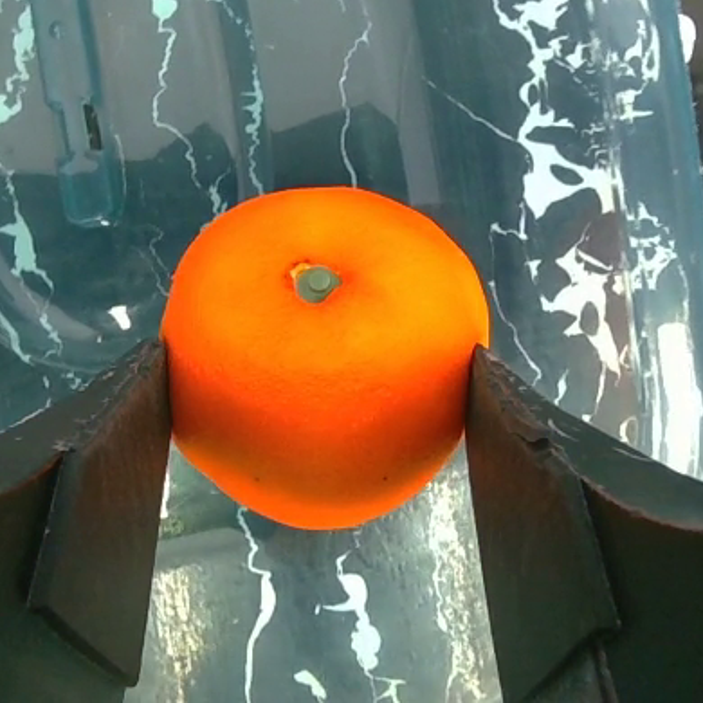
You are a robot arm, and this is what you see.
Straight-line range from the fingertips to the orange fake fruit at (321,310): 0.02 m.
